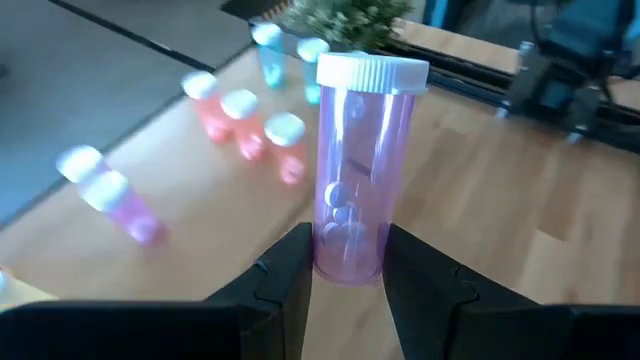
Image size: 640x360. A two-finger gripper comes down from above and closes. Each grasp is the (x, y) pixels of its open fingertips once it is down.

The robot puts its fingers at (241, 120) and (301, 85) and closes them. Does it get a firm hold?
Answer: No

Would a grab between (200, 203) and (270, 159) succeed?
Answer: No

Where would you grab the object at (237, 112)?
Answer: [[220, 136], [274, 121]]

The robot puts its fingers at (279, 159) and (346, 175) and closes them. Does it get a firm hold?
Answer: No

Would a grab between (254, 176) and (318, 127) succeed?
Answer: Yes

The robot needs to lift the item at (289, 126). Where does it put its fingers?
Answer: [[258, 158], [320, 147]]

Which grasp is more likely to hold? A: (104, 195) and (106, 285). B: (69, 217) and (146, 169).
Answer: B

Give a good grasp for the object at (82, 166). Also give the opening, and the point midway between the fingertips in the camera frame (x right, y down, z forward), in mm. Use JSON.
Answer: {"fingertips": [[87, 222], [145, 181]], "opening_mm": 47, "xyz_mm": [-153, 14, 241]}

